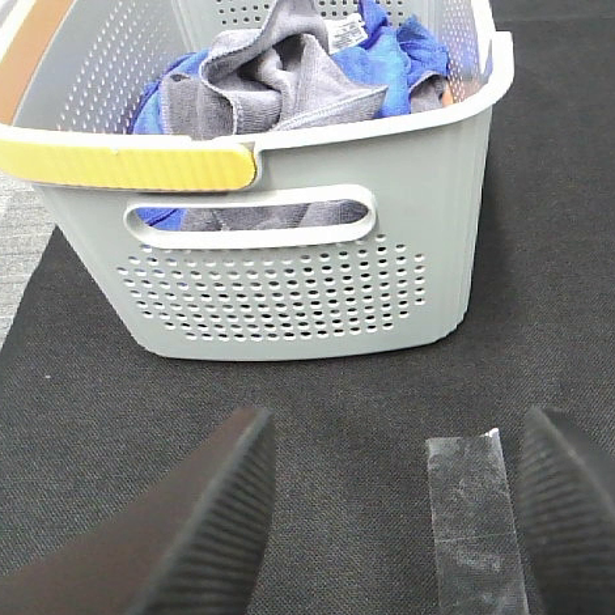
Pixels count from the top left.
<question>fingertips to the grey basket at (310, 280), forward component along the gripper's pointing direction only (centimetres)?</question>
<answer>23.5</answer>
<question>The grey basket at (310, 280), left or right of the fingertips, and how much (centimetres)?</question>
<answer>4.5 left</answer>
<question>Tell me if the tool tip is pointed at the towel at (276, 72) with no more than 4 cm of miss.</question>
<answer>No</answer>
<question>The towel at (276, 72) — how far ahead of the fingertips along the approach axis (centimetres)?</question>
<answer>32.2</answer>
